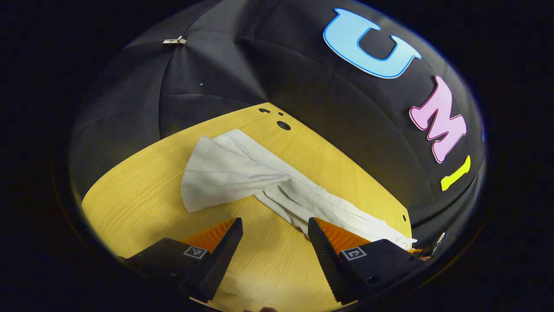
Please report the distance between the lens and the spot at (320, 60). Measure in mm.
That's 339 millimeters.
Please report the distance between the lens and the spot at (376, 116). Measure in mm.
That's 379 millimeters.
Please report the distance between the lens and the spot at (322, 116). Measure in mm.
That's 513 millimeters.
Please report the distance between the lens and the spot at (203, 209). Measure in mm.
That's 155 millimeters.
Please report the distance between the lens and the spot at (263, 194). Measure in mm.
That's 218 millimeters.
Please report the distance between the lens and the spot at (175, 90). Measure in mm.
That's 417 millimeters.
